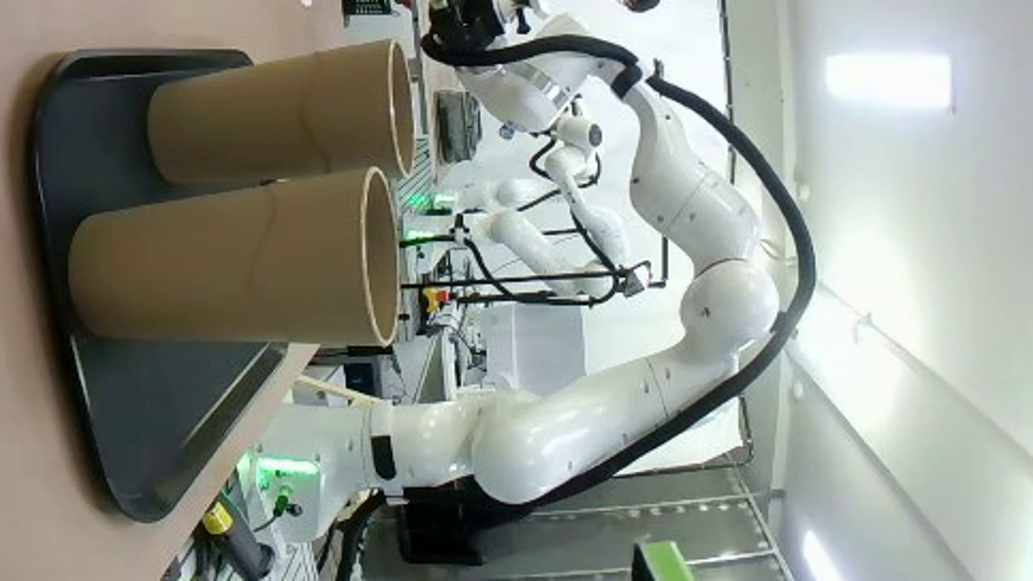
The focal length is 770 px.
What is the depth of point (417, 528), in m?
3.135
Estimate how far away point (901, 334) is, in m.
2.728
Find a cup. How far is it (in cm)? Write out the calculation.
Position in the image: (289, 261)
Edge pixels: (233, 193), (233, 340)
Apparent span = 340 - 193 = 147 px
Actual span ≈ 7.0 cm
Depth = focal length * actual span / apparent span = 770 * 7.0 / 147 = 36.7 cm
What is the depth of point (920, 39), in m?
2.464
